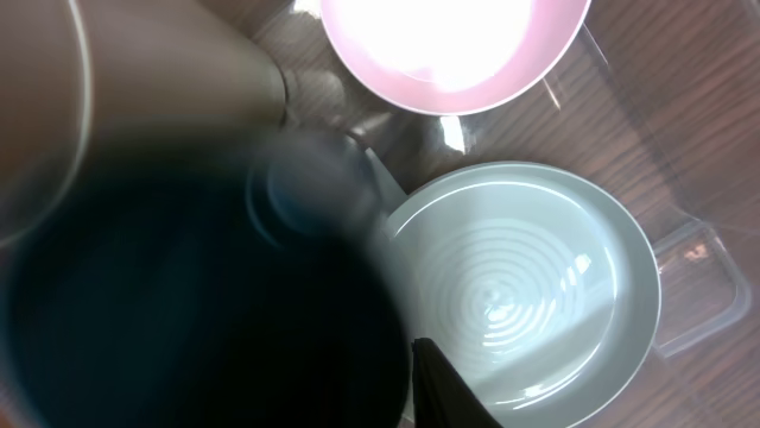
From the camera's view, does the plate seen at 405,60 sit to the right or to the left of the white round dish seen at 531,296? Left.
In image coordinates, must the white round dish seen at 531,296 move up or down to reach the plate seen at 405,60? Up.
